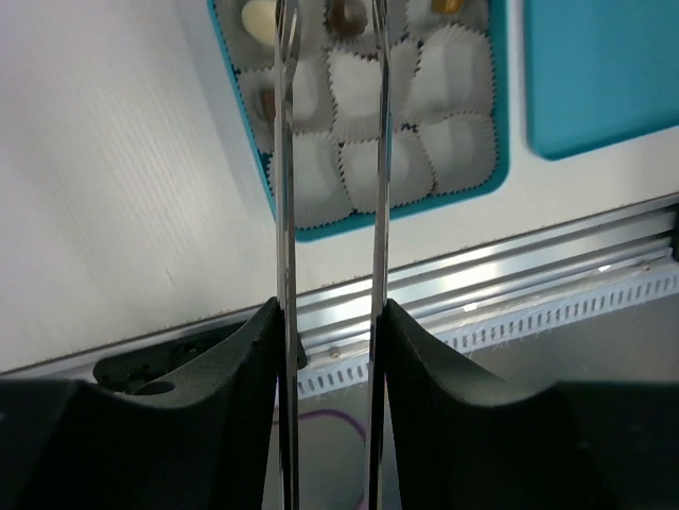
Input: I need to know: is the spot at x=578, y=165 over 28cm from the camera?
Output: yep
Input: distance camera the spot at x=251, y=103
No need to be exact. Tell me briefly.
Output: The distance from the camera to the spot at x=251, y=103 is 29cm.
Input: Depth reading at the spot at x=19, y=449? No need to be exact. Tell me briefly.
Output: The camera is separated from the spot at x=19, y=449 by 3cm.
